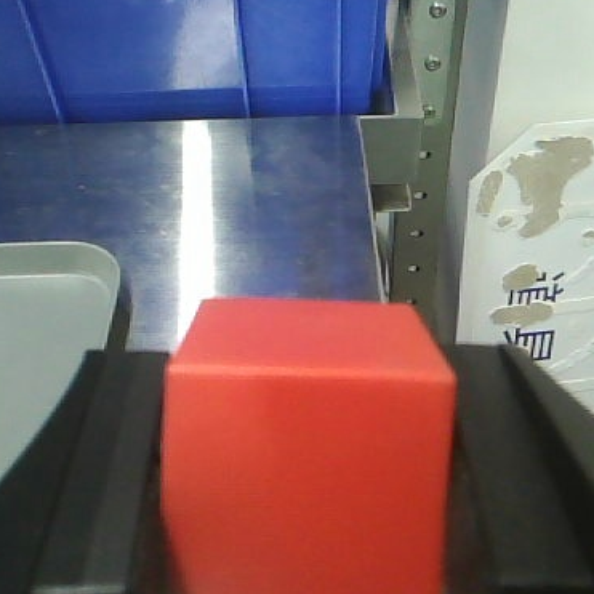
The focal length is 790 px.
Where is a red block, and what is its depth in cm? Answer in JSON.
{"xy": [305, 465], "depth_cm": 8.9}
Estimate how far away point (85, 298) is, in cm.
41.8
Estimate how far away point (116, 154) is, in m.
0.532
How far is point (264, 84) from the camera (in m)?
0.553
